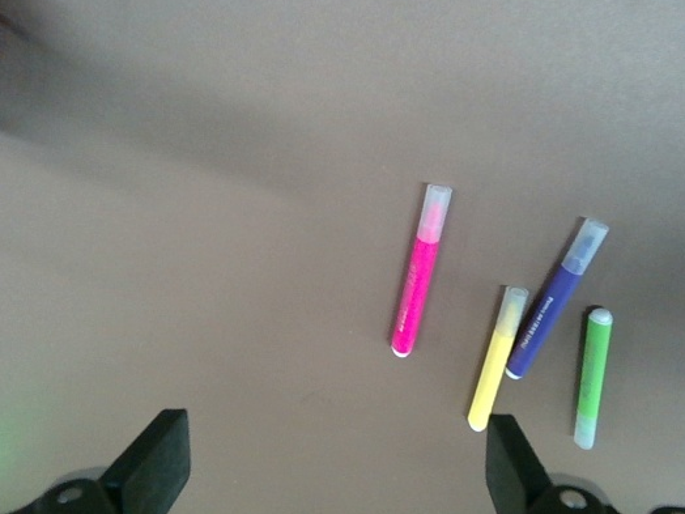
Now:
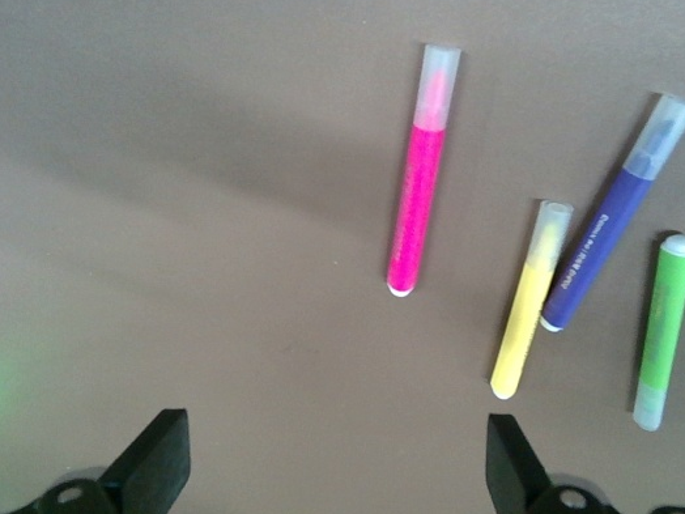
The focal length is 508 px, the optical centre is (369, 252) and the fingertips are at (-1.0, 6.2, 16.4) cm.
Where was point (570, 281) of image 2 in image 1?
[527, 343]
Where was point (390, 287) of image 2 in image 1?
[393, 350]
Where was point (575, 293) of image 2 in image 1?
[531, 351]
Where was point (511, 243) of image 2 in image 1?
[484, 317]
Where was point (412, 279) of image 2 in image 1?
[411, 344]
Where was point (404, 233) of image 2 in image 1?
[407, 311]
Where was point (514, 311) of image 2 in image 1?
[486, 365]
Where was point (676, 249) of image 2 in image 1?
[599, 318]
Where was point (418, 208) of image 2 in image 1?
[418, 294]
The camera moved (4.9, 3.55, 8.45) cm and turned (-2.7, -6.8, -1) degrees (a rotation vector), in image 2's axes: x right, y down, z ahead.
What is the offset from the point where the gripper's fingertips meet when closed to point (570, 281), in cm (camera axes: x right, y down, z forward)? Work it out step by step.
In image 1: (527, 343)
Lens distortion: small
Without the rotation = (527, 343) rotated by (2.7, 6.8, 1) degrees = (593, 325)
Disparity in y = 325 - 281 = 44 px
Pixels from centre = 325 - 252 = 73 px
Depth = (focal length × move down - pixels from centre × move ahead) / disparity = (508 × 3.55 - 73 × 8.45) / 44 = (1803.4 - 616.85) / 44 = 1186.55 / 44 = 27.0 cm
Right of the camera = (x - centre x) × depth / focal length = (570 - 369) × 27.0 / 508 = 10.7 cm
Down from the camera = (y - centre y) × depth / focal length = (281 - 252) × 27.0 / 508 = 1.5 cm
From the fingertips = (right, down, depth) - fingertips = (10.7, 1.5, 27.0) - (-1.0, 6.2, 16.4) = (11.7, -4.7, 10.6) cm
Between the fingers? no
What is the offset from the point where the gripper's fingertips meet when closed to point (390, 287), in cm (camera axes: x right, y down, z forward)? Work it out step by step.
In image 1: (393, 350)
Lens distortion: small
Without the rotation = (393, 350) rotated by (2.7, 6.8, 1) degrees = (452, 327)
Disparity in x = 452 - 390 = 62 px
Pixels from centre = 452 - 369 = 83 px
Depth = (focal length × move right - pixels from centre × move ahead) / disparity = (508 × 4.9 - 83 × 8.45) / 62 = (2489.2 - 701.35) / 62 = 1787.85 / 62 = 28.8 cm
Right of the camera = (x - centre x) × depth / focal length = (390 - 369) × 28.8 / 508 = 1.2 cm
Down from the camera = (y - centre y) × depth / focal length = (287 - 252) × 28.8 / 508 = 2.0 cm
From the fingertips = (right, down, depth) - fingertips = (1.2, 2.0, 28.8) - (-1.0, 6.2, 16.4) = (2.2, -4.2, 12.4) cm
Between the fingers? no
